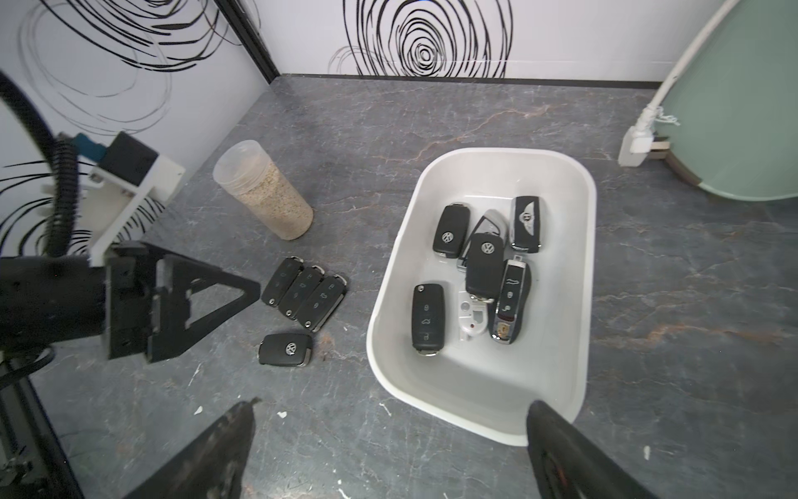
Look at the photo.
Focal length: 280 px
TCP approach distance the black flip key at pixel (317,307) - 20.2 centimetres
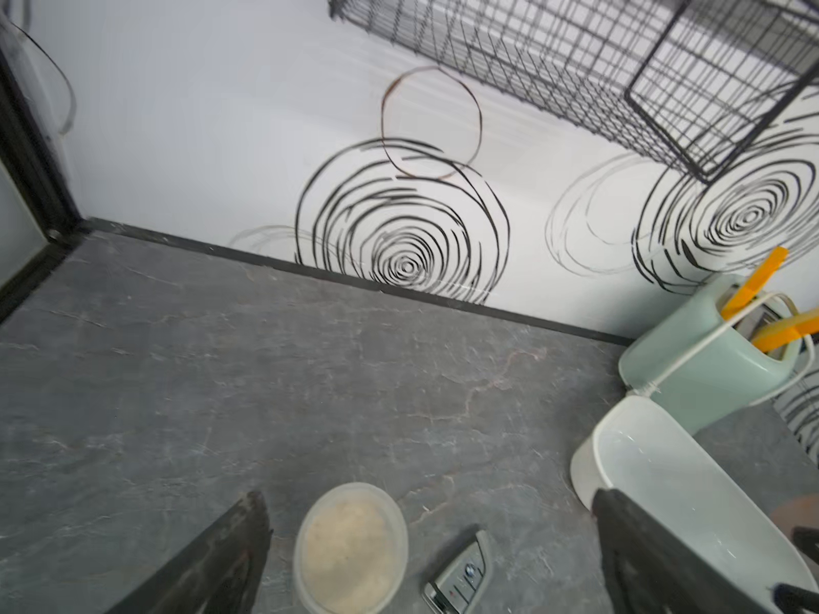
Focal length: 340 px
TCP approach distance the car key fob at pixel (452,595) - 9.6 centimetres
